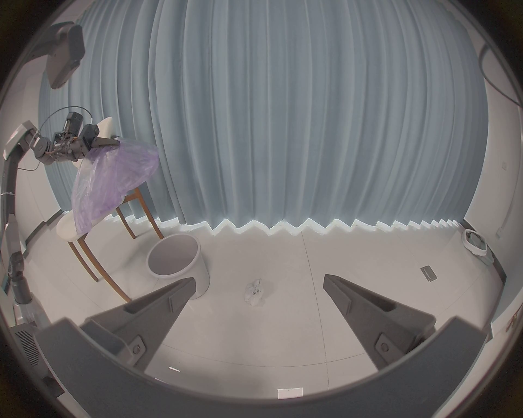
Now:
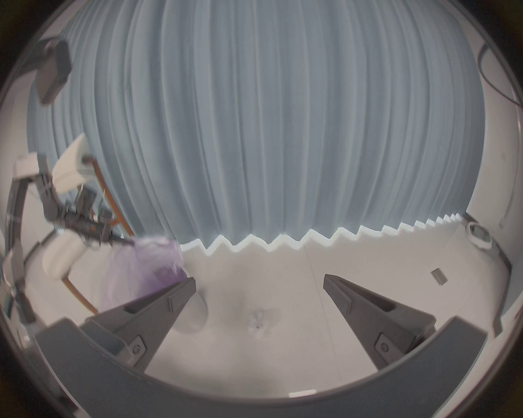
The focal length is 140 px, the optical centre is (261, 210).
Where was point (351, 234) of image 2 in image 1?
[346, 226]
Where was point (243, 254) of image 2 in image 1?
[245, 236]
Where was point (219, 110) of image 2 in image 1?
[234, 106]
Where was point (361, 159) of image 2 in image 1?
[356, 157]
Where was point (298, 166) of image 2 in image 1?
[299, 159]
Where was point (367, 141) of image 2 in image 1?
[363, 141]
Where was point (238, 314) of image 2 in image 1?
[237, 286]
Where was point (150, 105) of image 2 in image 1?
[172, 98]
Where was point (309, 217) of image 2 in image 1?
[307, 207]
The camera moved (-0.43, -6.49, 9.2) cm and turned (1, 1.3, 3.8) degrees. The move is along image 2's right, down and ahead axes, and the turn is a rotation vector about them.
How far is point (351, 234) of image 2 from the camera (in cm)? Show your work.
Same point in image 1: (346, 226)
Lens distortion: too large to triangulate
Estimated depth ≈ 84.7 cm
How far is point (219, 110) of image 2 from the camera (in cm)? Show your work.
Same point in image 1: (234, 106)
Lens distortion: too large to triangulate
Estimated depth ≈ 50.7 cm
